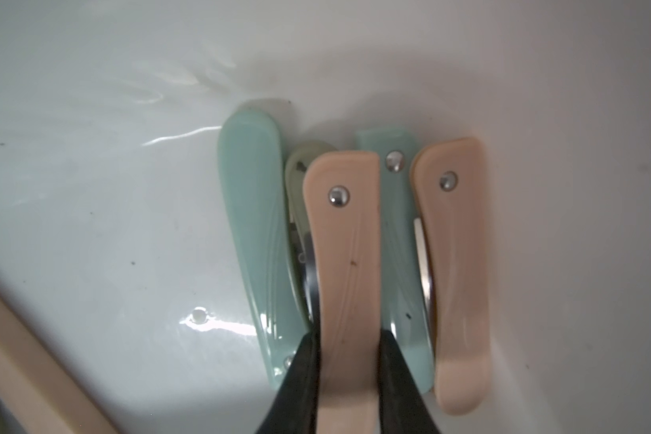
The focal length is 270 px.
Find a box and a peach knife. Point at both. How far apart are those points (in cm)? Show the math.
Box: pixel (100, 61), depth ≈ 8.8 cm
Peach knife: pixel (343, 246), depth ≈ 7.9 cm
Difference in the image plane ≈ 9.8 cm
Depth difference = 8.8 − 7.9 = 0.9 cm
Total distance = √(difference in the image plane² + depth difference²) = √(9.8² + 0.9²) = 9.8 cm
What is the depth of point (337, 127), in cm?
9.3
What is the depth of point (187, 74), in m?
0.090
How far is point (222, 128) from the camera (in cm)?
8.7
